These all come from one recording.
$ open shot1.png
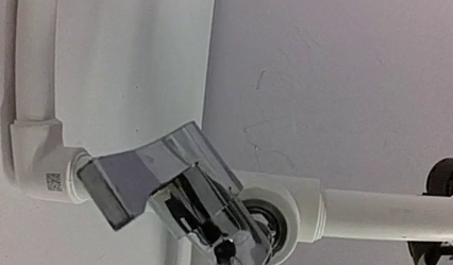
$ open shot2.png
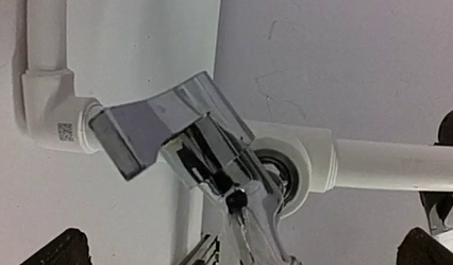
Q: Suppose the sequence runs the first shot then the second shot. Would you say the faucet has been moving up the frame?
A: yes
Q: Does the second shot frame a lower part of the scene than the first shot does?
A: yes
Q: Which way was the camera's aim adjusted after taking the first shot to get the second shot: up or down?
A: down
